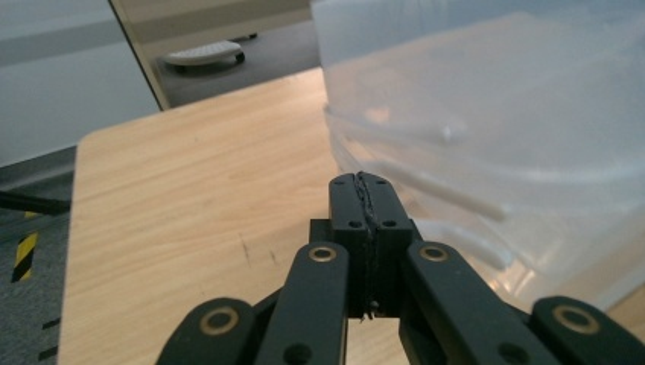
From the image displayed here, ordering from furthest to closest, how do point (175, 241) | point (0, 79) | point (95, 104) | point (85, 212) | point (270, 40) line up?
point (270, 40), point (95, 104), point (0, 79), point (85, 212), point (175, 241)

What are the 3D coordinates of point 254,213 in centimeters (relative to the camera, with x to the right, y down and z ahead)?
(-6.7, 3.1, 32.6)

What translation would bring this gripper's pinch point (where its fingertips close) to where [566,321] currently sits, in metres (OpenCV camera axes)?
(0.032, 0.016, -0.058)

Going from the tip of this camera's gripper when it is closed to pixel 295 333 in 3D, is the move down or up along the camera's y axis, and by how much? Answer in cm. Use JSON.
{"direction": "down", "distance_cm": 1.6}

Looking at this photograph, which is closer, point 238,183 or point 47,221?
point 238,183

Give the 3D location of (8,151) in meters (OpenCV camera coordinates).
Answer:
(-1.167, -0.115, 1.215)

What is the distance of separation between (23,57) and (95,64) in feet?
0.622

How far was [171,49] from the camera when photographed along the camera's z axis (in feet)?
4.214

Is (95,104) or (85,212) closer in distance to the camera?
(85,212)

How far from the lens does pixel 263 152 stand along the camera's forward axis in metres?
0.391

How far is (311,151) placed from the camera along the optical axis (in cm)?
38.8

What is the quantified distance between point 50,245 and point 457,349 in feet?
4.434

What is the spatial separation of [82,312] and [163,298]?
0.064 m

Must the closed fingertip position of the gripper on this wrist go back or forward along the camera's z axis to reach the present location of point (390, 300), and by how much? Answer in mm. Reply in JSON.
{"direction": "back", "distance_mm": 31}

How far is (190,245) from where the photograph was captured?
0.303 m

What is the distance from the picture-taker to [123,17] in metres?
1.146

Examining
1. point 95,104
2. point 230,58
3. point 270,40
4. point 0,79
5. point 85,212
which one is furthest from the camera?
point 270,40

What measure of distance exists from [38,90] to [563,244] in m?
1.523

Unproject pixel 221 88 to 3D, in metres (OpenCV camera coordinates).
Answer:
(-0.526, -0.482, 1.699)

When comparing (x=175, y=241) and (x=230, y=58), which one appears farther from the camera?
(x=230, y=58)

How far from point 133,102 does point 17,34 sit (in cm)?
37.4

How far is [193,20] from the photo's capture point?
126.0 cm

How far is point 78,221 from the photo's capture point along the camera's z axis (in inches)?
13.04

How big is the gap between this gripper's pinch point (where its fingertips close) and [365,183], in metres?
0.009

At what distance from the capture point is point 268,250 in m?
0.295

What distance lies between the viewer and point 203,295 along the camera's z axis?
26.8cm

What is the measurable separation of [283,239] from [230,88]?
155.4 centimetres
